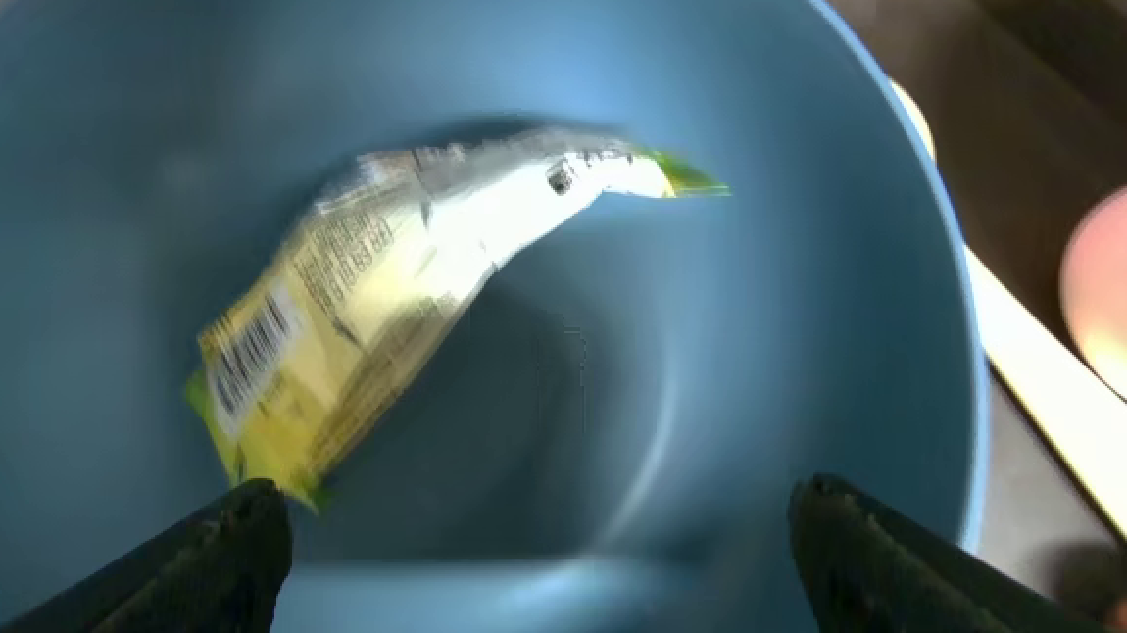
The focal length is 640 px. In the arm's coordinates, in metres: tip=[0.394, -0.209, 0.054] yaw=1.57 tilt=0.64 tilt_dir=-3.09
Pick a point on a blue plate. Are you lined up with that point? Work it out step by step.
Blue plate: pixel (824, 422)
Going straight down, the gripper lands at: (539, 470)
Error right in the image ~ 0.057 m
Error up in the image ~ 0.013 m
Image right, in the arm's axes = (cos(yaw), sin(yaw)) = (cos(1.57), sin(1.57)) = (0.001, 1.000)
Image up, in the arm's axes = (-sin(yaw), cos(yaw)) = (-1.000, 0.001)
Move = error right * image right + error up * image up = 0.057 * (0.001, 1.000) + 0.013 * (-1.000, 0.001) = (-0.013, 0.057) m
Target = tip + move = (0.394, -0.209) + (-0.013, 0.057) = (0.381, -0.152) m
Length of the move = sqrt((-0.013)**2 + 0.057**2) = 0.058 m
Lined up (within 0.02 m)? 0.058 >= 0.02, so no
